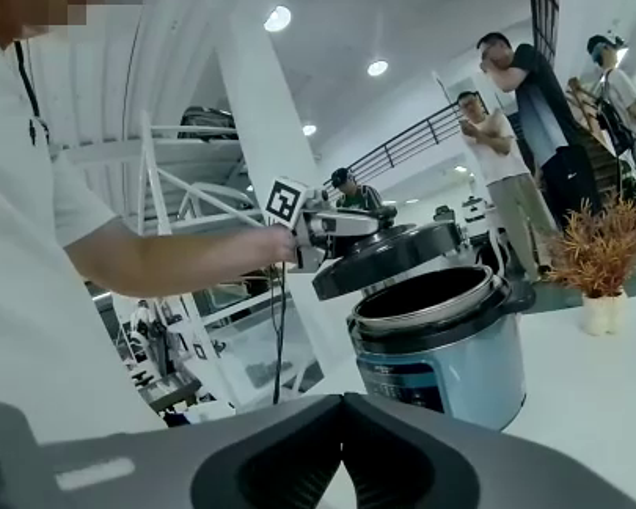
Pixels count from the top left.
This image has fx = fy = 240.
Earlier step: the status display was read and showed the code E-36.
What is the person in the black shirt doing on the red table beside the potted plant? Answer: The table is white, not red.
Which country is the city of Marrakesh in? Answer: Marrakesh is in Morocco.
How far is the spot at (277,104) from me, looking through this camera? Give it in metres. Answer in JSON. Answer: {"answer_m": 1.15}
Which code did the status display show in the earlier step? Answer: The status display showed the code E-36.
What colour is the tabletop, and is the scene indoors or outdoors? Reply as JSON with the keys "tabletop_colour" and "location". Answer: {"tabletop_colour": "white", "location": "indoors"}
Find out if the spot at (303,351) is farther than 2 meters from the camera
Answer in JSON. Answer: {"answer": false}
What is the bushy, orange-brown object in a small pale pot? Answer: It is a potted plant, possibly a decorative one.
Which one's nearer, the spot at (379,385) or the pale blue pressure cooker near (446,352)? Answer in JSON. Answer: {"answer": "pale blue pressure cooker near (446,352)"}
